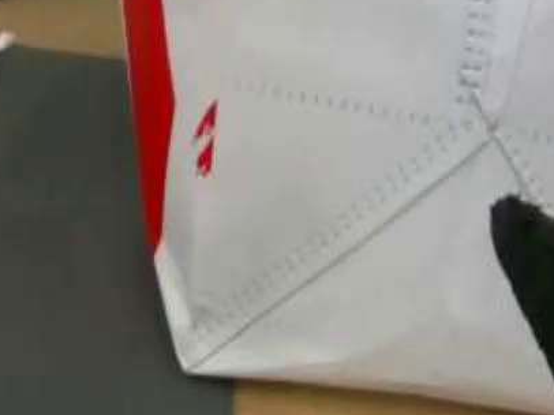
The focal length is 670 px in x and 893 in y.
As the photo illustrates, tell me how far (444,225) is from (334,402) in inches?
3.03

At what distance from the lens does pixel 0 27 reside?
61.8 cm

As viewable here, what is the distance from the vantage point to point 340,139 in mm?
252

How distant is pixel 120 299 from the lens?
12.72 inches

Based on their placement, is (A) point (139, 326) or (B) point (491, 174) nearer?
(B) point (491, 174)

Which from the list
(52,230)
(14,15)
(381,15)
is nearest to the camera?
(381,15)

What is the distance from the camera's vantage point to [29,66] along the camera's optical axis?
0.545 metres

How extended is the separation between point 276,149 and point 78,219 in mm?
166

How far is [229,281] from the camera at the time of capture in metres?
0.272

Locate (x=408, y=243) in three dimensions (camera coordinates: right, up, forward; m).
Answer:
(0.048, -0.010, 0.266)

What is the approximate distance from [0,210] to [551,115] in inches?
10.97

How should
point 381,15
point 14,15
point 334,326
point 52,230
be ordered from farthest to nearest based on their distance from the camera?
point 14,15 > point 52,230 > point 334,326 > point 381,15

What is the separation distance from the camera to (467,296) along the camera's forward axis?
0.908 feet

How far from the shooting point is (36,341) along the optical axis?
28.6cm

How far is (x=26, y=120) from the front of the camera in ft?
1.517

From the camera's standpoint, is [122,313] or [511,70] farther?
[122,313]

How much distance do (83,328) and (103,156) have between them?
159mm

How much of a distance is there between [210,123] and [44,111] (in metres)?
0.274

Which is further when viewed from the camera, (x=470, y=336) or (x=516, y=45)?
(x=470, y=336)

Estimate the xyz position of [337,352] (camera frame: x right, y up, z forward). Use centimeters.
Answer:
(2.3, -4.5, 28.1)

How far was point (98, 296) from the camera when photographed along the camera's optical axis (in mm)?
320

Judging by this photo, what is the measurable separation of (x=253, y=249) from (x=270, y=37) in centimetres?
6.3

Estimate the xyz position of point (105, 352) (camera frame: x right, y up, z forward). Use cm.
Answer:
(-7.7, -4.9, 29.1)
